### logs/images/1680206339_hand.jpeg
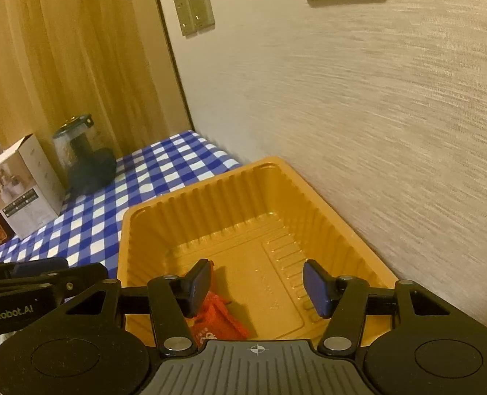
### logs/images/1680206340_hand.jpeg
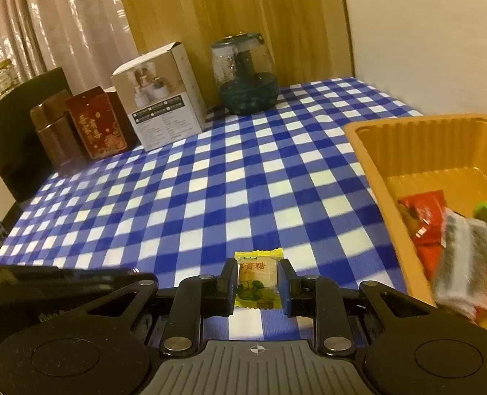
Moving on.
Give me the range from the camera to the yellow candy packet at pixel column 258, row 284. 13.0 cm
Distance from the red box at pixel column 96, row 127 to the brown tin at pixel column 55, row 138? 11.0 cm
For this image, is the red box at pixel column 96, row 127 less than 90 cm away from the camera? yes
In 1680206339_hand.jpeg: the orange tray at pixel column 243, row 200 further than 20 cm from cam yes
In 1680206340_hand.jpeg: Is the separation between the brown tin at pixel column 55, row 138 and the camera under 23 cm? no
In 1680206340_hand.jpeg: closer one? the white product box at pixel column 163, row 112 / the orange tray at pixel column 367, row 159 the orange tray
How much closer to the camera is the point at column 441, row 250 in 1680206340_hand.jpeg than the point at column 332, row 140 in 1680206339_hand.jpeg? 9.0 cm
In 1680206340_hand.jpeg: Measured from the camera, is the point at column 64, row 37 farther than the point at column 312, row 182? yes
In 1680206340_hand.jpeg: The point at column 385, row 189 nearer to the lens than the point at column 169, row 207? yes
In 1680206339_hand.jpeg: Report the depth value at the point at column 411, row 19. 11.7 cm
